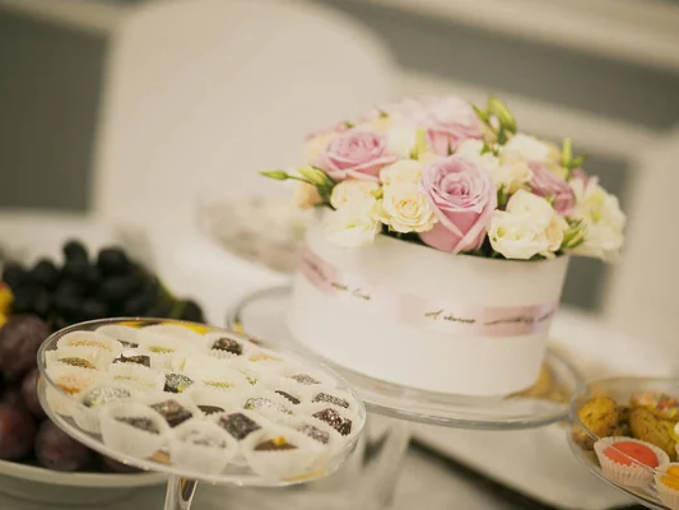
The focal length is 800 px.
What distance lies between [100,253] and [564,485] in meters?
0.64

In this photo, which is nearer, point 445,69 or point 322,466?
point 322,466

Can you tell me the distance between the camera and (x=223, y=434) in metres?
0.61

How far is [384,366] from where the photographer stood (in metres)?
0.85

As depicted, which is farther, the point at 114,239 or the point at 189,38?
the point at 189,38

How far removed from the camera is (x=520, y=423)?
82 cm

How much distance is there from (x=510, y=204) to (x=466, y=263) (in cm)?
7

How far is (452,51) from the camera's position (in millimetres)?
2381

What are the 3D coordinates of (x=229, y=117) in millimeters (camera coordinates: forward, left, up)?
(2123, 288, 361)

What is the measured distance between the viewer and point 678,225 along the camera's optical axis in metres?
2.03

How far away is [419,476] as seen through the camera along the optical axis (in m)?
1.08

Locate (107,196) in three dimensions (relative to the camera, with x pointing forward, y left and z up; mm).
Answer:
(2199, 631, 158)

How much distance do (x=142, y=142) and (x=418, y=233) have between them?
1.49 meters

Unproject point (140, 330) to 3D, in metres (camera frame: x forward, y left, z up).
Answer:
(0.76, 0.19, -0.07)

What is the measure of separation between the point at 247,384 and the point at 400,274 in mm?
205

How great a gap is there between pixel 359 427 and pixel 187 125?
1.59 meters

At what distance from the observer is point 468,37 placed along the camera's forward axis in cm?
237

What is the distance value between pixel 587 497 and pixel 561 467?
46mm

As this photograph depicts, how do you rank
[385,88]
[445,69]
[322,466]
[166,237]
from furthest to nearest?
[445,69]
[385,88]
[166,237]
[322,466]

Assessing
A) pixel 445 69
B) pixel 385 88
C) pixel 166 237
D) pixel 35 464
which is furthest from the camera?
pixel 445 69

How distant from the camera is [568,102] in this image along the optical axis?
7.75ft

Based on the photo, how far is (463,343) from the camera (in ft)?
2.75

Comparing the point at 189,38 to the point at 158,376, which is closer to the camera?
the point at 158,376
